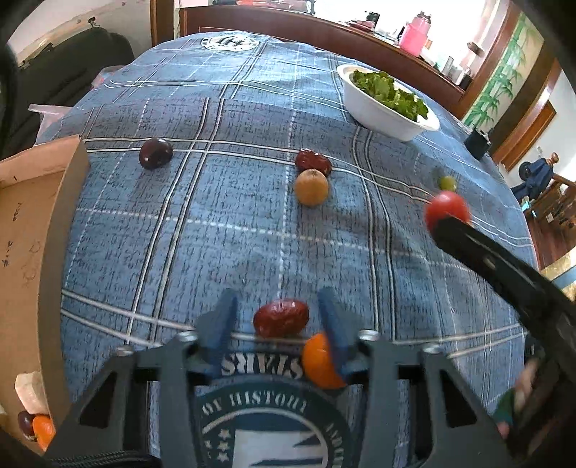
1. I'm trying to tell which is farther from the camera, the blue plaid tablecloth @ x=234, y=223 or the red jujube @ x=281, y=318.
The blue plaid tablecloth is more distant.
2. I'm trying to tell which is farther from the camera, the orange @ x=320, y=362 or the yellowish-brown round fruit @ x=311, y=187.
The yellowish-brown round fruit is more distant.
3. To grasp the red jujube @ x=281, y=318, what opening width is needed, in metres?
The red jujube @ x=281, y=318: about 0.030 m.
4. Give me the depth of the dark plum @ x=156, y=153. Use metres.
Roughly 0.148 m from the viewpoint.
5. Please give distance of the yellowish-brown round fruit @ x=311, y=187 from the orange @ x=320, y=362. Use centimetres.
Somewhere around 11.2 cm.
